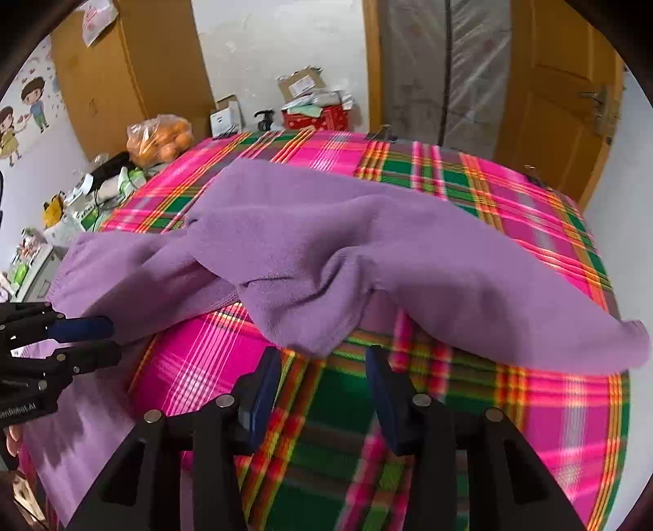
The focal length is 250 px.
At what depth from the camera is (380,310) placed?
0.163 m

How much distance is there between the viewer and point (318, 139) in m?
0.349

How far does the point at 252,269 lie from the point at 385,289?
77 mm

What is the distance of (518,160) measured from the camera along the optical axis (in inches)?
33.04

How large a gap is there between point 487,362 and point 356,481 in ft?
0.352

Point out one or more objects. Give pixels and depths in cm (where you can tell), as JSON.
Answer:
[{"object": "bunched sleeve", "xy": [490, 286], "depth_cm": 14.3}, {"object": "cluttered side table", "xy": [94, 184]}, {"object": "red box", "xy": [318, 122], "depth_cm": 96.3}, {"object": "wooden door", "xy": [559, 102]}, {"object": "garment", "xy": [306, 229], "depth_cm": 13.3}]

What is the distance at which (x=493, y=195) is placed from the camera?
23.5 cm

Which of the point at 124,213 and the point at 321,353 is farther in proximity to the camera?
the point at 124,213

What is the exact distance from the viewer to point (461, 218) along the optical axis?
0.571 feet

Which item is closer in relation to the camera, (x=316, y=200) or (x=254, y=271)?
(x=254, y=271)

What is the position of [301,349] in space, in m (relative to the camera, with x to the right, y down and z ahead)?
(-0.012, 0.035, 0.136)

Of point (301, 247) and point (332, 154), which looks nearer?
point (301, 247)

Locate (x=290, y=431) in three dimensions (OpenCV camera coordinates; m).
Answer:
(-0.018, 0.081, 0.122)

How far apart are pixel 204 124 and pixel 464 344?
63.74 inches

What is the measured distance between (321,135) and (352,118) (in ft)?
3.329

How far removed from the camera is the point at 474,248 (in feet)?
0.525

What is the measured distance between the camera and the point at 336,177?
175 mm

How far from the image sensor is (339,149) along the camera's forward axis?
0.317m
